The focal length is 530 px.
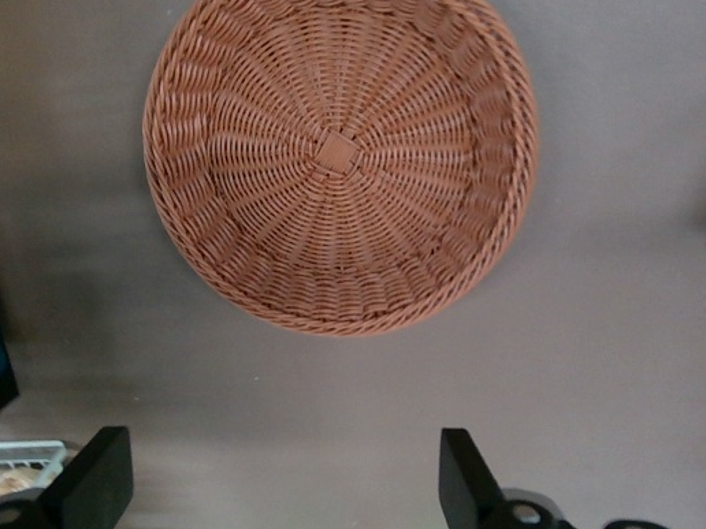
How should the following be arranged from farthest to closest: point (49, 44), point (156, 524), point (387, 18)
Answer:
point (156, 524) → point (49, 44) → point (387, 18)

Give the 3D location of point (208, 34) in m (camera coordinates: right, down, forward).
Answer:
(-0.106, -0.168, 0.383)

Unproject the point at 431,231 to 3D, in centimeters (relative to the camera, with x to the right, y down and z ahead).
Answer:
(6.6, -2.8, 45.3)

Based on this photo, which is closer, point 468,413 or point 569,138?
point 569,138

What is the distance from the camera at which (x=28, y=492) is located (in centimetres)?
56.2

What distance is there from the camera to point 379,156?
17.24 inches

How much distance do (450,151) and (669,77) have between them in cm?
17.2

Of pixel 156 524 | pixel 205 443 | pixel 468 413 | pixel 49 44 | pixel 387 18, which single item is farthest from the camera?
pixel 156 524

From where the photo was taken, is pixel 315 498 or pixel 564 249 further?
pixel 315 498

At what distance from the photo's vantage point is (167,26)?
1.376 feet

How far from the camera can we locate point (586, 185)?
0.448m

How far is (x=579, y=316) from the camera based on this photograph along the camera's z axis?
49.1 cm

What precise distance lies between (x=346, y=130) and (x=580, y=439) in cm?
38.3

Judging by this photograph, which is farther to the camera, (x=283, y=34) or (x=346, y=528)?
(x=346, y=528)

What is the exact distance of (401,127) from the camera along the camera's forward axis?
1.404ft

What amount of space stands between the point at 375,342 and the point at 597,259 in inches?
8.31

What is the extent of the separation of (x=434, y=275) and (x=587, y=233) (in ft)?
0.459

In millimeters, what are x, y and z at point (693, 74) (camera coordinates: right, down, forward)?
(258, -144, 413)

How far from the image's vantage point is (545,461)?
551 mm

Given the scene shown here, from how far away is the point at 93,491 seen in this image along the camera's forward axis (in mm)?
122

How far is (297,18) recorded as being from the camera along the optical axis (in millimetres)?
401

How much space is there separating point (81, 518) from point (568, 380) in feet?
1.587

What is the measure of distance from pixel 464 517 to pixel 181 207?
0.361 m
